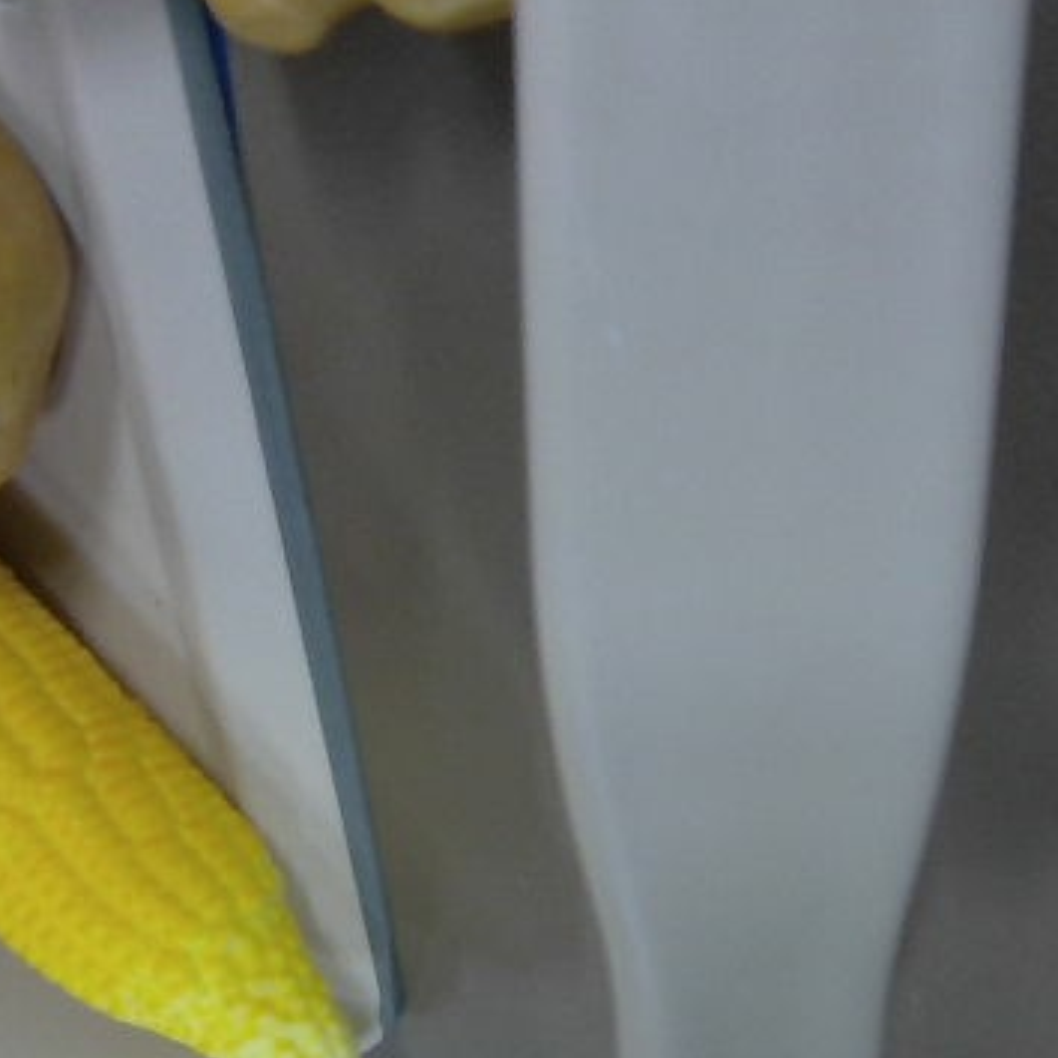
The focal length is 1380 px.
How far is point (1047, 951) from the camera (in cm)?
18.8
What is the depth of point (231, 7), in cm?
16.9
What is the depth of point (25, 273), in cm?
20.6
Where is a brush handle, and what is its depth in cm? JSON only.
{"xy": [772, 121], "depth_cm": 8.9}
